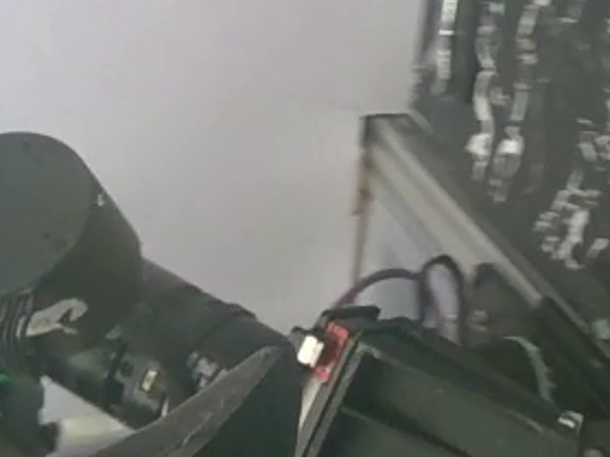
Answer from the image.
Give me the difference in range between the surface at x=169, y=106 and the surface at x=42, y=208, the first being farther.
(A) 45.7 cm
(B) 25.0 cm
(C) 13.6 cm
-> A
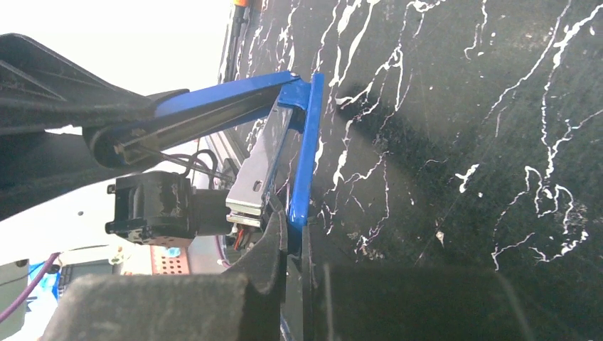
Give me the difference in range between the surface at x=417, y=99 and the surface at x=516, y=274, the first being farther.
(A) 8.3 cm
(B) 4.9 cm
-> B
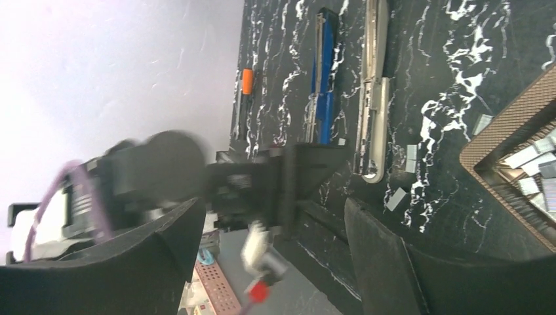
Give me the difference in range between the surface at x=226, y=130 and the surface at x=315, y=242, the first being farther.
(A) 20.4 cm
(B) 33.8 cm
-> B
